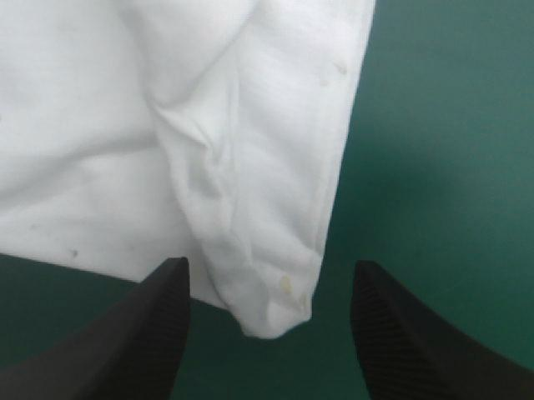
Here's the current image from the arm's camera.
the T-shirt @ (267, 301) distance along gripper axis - 0.012 m
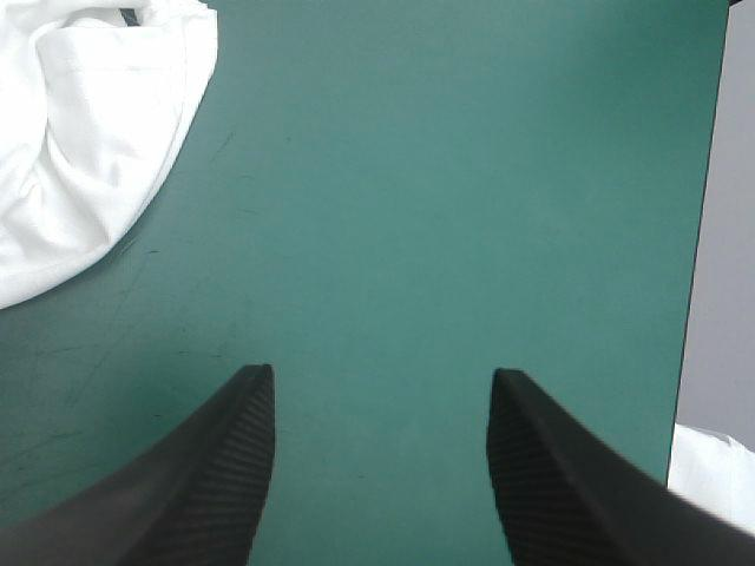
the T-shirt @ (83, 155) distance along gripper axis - 0.222 m
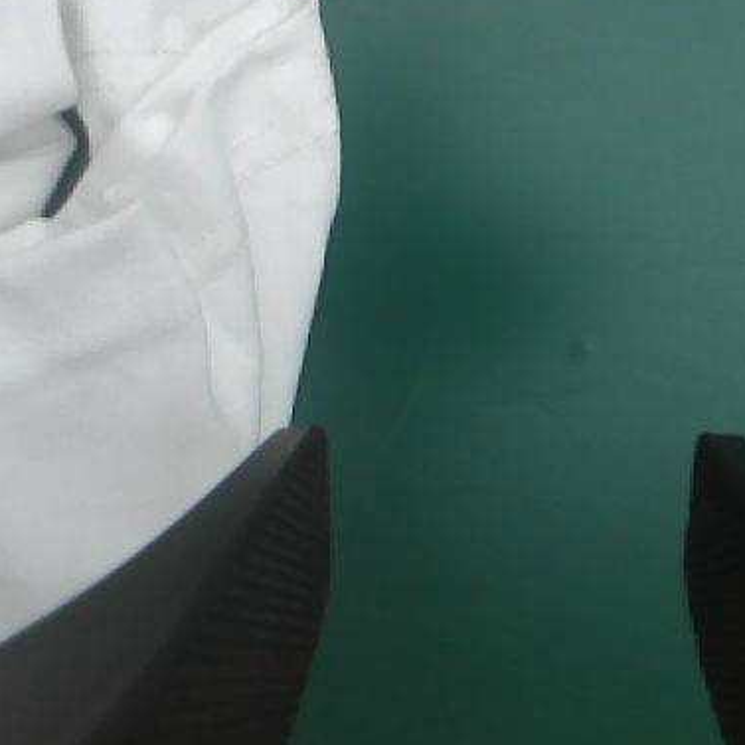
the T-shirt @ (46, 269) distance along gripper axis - 0.063 m
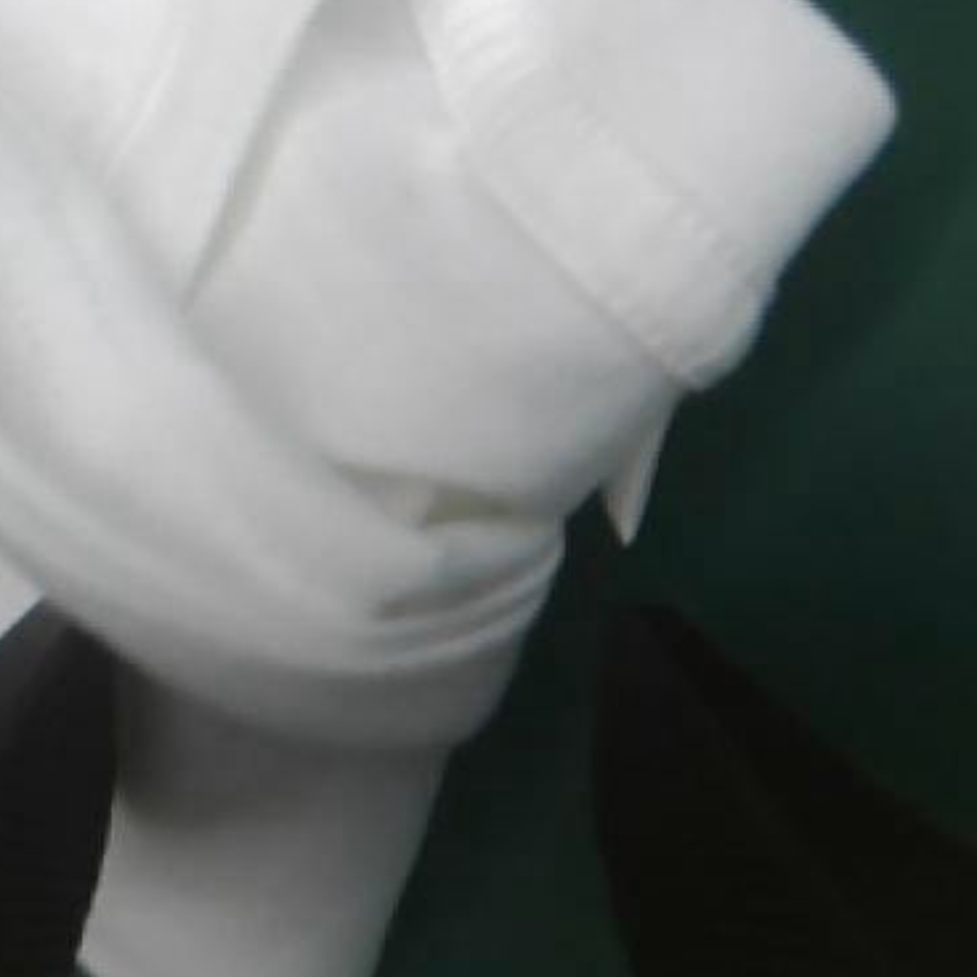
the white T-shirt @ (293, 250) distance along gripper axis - 0.009 m
